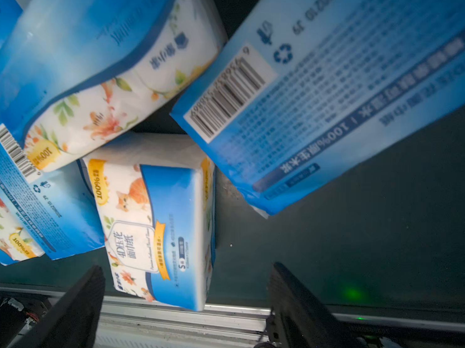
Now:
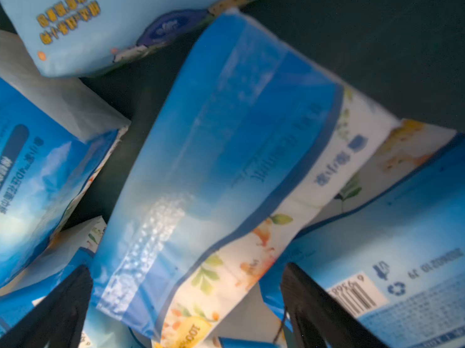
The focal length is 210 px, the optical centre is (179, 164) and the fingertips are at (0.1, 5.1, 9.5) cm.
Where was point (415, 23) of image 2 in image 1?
out of view
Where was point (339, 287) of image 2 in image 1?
[223, 73]
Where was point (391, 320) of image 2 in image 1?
[284, 102]
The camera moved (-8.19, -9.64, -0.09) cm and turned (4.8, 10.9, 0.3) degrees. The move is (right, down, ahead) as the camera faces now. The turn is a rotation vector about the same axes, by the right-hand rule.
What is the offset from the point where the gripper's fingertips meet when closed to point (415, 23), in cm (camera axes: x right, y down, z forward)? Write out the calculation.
Match in image 1: out of view, so can't triangulate
Depth by eye: about 12.6 cm
Right of the camera: about 14.2 cm
Down from the camera: about -7.9 cm
From the fingertips = (right, down, depth) - fingertips = (14.2, -7.9, 12.6) - (0.1, 5.1, 9.5) = (14.1, -13.0, 3.1) cm
Between the fingers? no
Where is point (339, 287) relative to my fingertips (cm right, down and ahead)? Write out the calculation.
Match in image 1: (223, 73)
Lens distortion: small
With the camera's turn undone = (223, 73) rotated by (-4.8, -10.9, -0.3) degrees = (181, 95)
Shift in y = 95 - 287 = -192 px
Pixels from centre = 95 - 164 = -69 px
Depth = (focal length * move down - pixels from centre * move ahead) / shift = (210 * (-9.64) - (-69) * (-0.09)) / (-192) = (-2024.4 - 6.21) / (-192) = -2030.61 / (-192) = 10.6 cm
Right of the camera: about 8.1 cm
Down from the camera: about 5.8 cm
From the fingertips = (right, down, depth) - fingertips = (8.1, 5.8, 10.6) - (0.1, 5.1, 9.5) = (8.0, 0.7, 1.1) cm
Between the fingers? no
